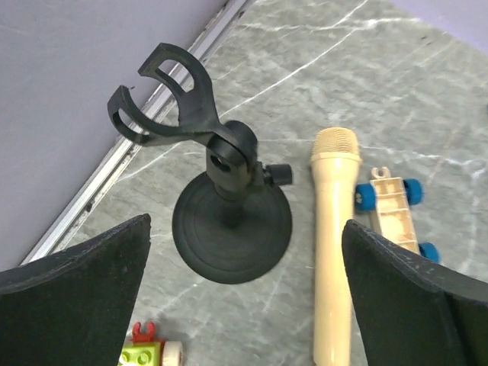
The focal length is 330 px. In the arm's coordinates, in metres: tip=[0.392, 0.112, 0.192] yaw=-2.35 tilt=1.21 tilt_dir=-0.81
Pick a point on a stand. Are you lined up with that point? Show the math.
Stand: at (232, 215)
Going straight down, the gripper lands at: (235, 259)
Gap right in the image ≈ -0.005 m
Gap up in the image ≈ 0.041 m
Image right, in the arm's axes = (cos(yaw), sin(yaw)) = (cos(-2.35), sin(-2.35)) = (-0.703, -0.711)
Image up, in the arm's axes = (-sin(yaw), cos(yaw)) = (0.711, -0.703)
Move = gap right × image right + gap up × image up = -0.005 × (-0.703, -0.711) + 0.041 × (0.711, -0.703) = (0.033, -0.025) m
New position = tip + move = (0.392, 0.112) + (0.033, -0.025) = (0.425, 0.087) m
Distance to move = √(0.033² + (-0.025)²) = 0.041 m
Lined up (within 0.02 m)? 0.041 ≥ 0.02, so no
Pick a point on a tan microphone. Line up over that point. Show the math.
Tan microphone: at (335, 160)
Going straight down, the gripper lands at: (235, 259)
Gap right in the image ≈ 0.087 m
Gap up in the image ≈ 0.087 m
Image right, in the arm's axes = (cos(yaw), sin(yaw)) = (cos(-2.35), sin(-2.35)) = (-0.703, -0.711)
Image up, in the arm's axes = (-sin(yaw), cos(yaw)) = (0.711, -0.703)
Move = gap right × image right + gap up × image up = 0.087 × (-0.703, -0.711) + 0.087 × (0.711, -0.703) = (0.001, -0.123) m
New position = tip + move = (0.392, 0.112) + (0.001, -0.123) = (0.393, -0.011) m
Distance to move = √(0.001² + (-0.123)²) = 0.123 m
Already lined up (within 0.02 m)? 0.123 ≥ 0.02, so no
